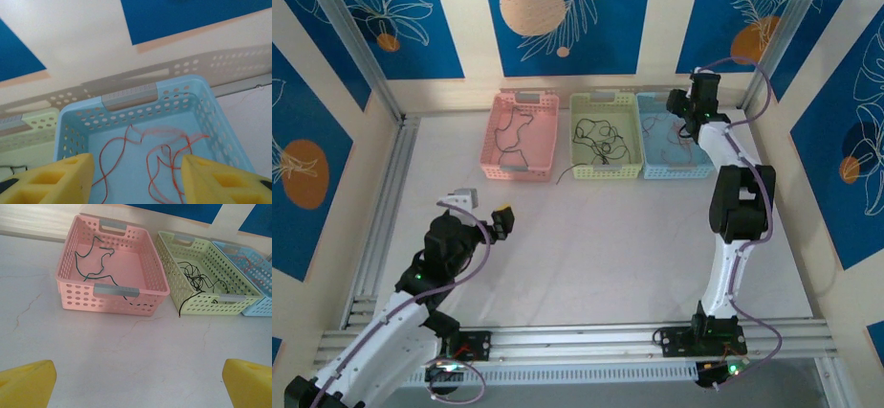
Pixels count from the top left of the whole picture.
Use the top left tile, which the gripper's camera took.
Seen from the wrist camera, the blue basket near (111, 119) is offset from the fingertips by 4 cm left.
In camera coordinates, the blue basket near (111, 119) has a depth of 27 cm.
